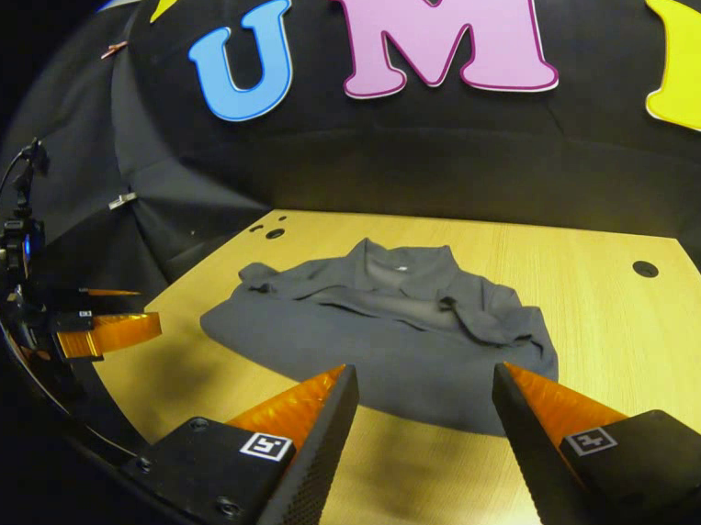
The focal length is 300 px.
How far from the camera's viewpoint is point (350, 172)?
61.0cm

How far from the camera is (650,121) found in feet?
0.741

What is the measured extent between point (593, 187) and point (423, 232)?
1.186ft

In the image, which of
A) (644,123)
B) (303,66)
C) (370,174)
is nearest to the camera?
(644,123)

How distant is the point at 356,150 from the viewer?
1.821ft

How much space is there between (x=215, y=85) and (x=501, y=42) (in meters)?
0.602

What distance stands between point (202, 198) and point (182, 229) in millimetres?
172

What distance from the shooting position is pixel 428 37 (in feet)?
1.028

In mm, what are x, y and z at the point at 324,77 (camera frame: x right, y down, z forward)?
(-69, -376, 440)

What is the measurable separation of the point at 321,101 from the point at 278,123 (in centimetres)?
12.7

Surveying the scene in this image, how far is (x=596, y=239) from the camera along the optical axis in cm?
42.2

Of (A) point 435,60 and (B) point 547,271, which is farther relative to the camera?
(B) point 547,271

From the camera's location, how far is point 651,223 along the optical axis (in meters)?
0.353

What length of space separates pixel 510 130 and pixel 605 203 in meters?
0.254

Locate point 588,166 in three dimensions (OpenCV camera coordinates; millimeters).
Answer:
(400, -188, 359)

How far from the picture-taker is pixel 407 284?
469mm

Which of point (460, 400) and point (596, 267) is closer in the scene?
point (460, 400)

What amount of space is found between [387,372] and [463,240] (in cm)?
34.0

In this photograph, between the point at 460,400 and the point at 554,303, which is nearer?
the point at 460,400

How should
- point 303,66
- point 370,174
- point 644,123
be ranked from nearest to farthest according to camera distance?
point 644,123
point 303,66
point 370,174

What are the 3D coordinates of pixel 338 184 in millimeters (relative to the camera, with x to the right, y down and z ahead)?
(-32, -199, 656)

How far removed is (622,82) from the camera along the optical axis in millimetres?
211

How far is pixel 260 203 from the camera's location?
2.737 feet
